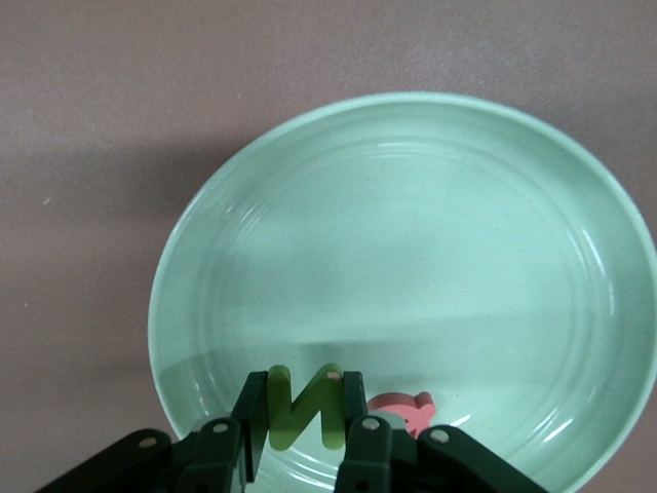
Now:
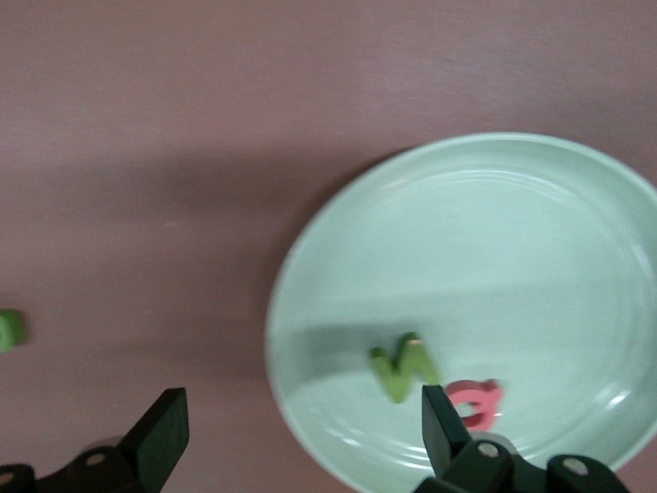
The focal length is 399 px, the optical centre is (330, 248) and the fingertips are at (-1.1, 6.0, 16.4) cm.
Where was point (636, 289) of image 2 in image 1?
[593, 291]
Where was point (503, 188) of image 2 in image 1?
[436, 166]
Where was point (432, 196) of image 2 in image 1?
[349, 175]
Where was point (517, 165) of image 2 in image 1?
[450, 138]
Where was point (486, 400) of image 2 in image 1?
[415, 417]
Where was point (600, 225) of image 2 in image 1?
[549, 213]
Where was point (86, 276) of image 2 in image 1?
out of view
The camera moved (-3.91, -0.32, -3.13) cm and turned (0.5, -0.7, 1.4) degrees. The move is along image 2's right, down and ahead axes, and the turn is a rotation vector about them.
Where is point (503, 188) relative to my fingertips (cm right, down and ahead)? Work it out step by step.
In image 1: (436, 166)
Lens distortion: small
Corrected for the turn = (436, 166) rotated by (-0.5, 0.7, -1.4) degrees = (439, 167)
Disparity in x = 439 − 503 = -64 px
Pixels from centre = 439 − 330 = 109 px
Depth = (focal length × move right − pixels from centre × move ahead) ÷ disparity = (399 × (-3.91) − 109 × (-3.13)) ÷ (-64) = (-1560.09 − (-341.17)) ÷ (-64) = -1218.92 ÷ (-64) = 19.0 cm
Right of the camera = (x − centre x) × depth ÷ focal length = (503 − 330) × 19.0 ÷ 399 = 8.2 cm
Down from the camera = (y − centre y) × depth ÷ focal length = (188 − 248) × 19.0 ÷ 399 = -2.9 cm
Offset = (right, down, depth) − fingertips = (8.2, -2.9, 19.0) − (-1.1, 6.0, 16.4) = (9.3, -8.9, 2.6) cm
Between the fingers? no
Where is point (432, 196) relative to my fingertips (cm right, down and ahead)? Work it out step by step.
In image 1: (349, 175)
Lens distortion: small
Corrected for the turn = (349, 175) rotated by (-0.5, 0.7, -1.4) degrees = (352, 178)
Disparity in x = 352 − 432 = -80 px
Pixels from centre = 352 − 330 = 22 px
Depth = (focal length × move right − pixels from centre × move ahead) ÷ disparity = (399 × (-3.91) − 22 × (-3.13)) ÷ (-80) = (-1560.09 − (-68.86)) ÷ (-80) = -1491.23 ÷ (-80) = 18.6 cm
Right of the camera = (x − centre x) × depth ÷ focal length = (432 − 330) × 18.6 ÷ 399 = 4.8 cm
Down from the camera = (y − centre y) × depth ÷ focal length = (196 − 248) × 18.6 ÷ 399 = -2.4 cm
Offset = (right, down, depth) − fingertips = (4.8, -2.4, 18.6) − (-1.1, 6.0, 16.4) = (5.9, -8.4, 2.2) cm
Between the fingers? no
